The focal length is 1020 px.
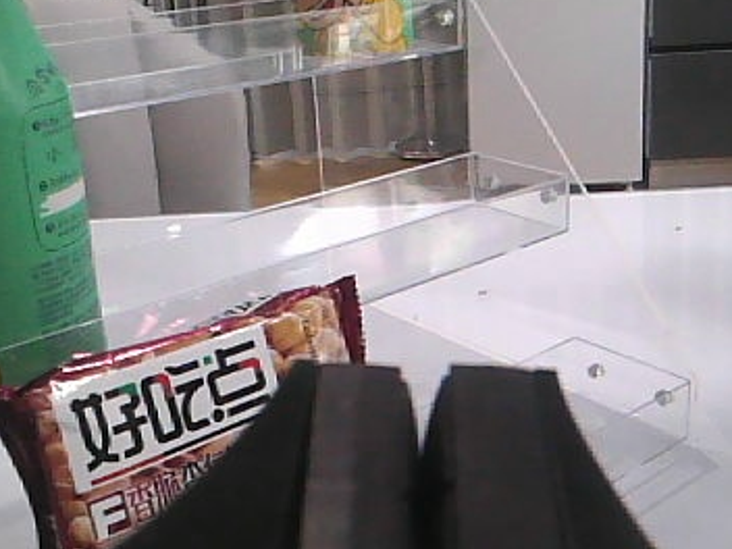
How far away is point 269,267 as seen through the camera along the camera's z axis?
0.431 m

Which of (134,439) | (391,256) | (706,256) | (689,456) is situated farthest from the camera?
(706,256)

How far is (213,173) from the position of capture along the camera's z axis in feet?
5.393

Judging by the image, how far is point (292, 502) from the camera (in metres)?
0.086

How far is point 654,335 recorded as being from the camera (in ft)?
2.096

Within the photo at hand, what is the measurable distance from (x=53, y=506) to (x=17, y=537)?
0.542 feet

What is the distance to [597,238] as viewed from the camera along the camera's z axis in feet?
2.692

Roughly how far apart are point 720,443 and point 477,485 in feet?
1.527

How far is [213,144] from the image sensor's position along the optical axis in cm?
163.0

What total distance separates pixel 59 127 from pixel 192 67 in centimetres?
11.5

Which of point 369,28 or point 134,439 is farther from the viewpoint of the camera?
point 369,28

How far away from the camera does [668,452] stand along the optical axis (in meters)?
0.512

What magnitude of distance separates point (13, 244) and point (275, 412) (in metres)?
0.287

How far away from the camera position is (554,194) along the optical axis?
21.26 inches

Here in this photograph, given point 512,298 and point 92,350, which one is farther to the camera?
point 512,298

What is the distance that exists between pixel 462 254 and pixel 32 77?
22.3 centimetres

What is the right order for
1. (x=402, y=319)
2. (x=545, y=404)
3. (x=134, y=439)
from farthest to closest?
(x=402, y=319) > (x=134, y=439) > (x=545, y=404)

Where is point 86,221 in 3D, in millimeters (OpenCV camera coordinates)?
(-105, -20, 390)

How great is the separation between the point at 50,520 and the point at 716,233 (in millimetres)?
605

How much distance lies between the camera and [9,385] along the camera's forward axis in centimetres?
37.2

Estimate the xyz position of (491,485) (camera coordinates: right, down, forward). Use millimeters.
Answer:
(11, 18, 89)

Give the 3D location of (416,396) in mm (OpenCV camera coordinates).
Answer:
(30, 70, 597)

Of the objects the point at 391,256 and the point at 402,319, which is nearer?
the point at 391,256
